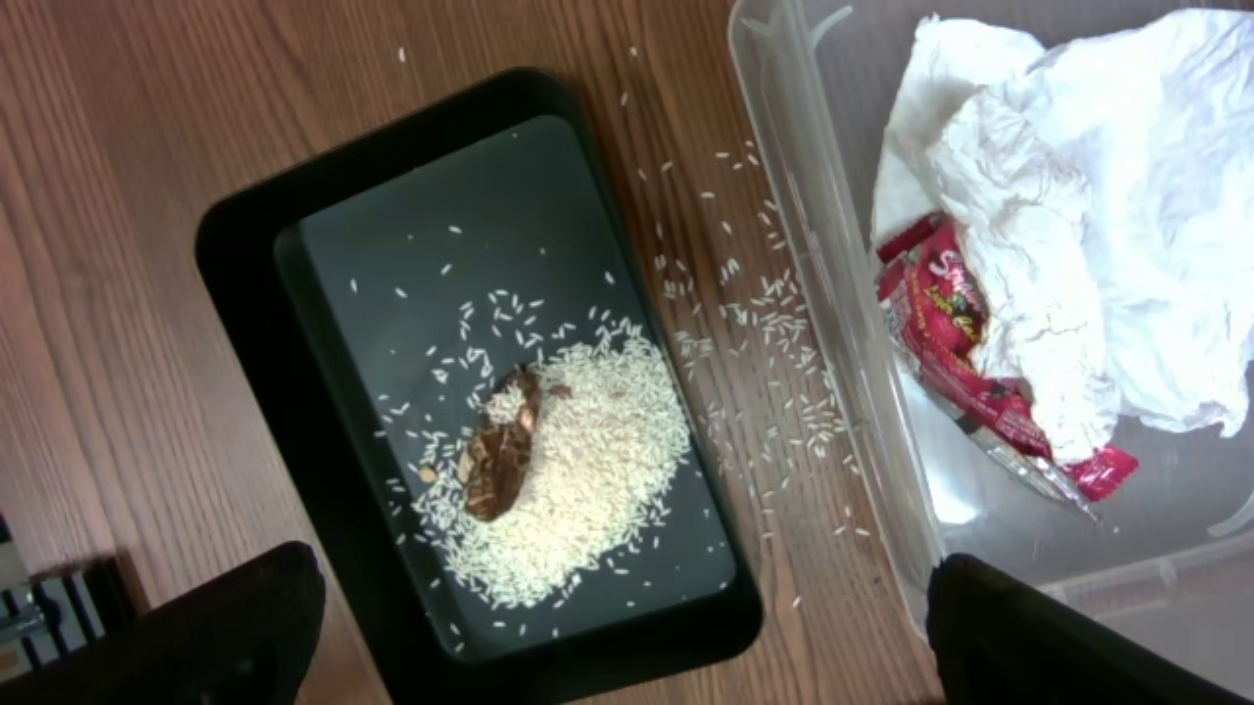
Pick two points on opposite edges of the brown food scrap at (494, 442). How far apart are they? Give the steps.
True span ~ 2.7 cm
Opposite edges: (472, 439), (530, 449)
Span in the image = sqrt((530 - 472)**2 + (449 - 439)**2) = 59 px
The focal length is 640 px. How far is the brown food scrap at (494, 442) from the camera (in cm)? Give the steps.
Depth = focal length * true span / span in the image = 640 * 2.7 / 59 = 29.3 cm
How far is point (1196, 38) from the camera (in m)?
0.240
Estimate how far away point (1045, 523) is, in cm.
29.6
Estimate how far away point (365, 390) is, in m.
0.321
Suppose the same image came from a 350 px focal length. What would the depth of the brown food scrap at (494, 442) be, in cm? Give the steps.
Depth = focal length * true span / span in the image = 350 * 2.7 / 59 = 16.0 cm
